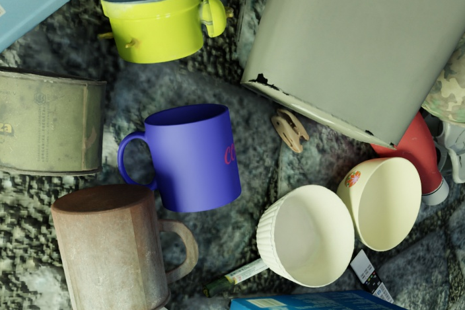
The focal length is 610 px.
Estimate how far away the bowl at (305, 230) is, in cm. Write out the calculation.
Opposite edges: (308, 184), (308, 287)
Real size ≈ 11.9 cm
Size in pixels = 287 - 184 = 103 px
Depth = focal length · real size / size in pixels = 610 · 11.9 / 103 = 70.5 cm
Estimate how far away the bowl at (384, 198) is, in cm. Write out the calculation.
Opposite edges: (379, 158), (379, 251)
Real size ≈ 11.9 cm
Size in pixels = 251 - 158 = 93 px
Depth = focal length · real size / size in pixels = 610 · 11.9 / 93 = 78.1 cm
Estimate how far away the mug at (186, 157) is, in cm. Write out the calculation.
Opposite edges: (117, 159), (237, 159)
Real size ≈ 11.5 cm
Size in pixels = 237 - 117 = 120 px
Depth = focal length · real size / size in pixels = 610 · 11.5 / 120 = 58.5 cm
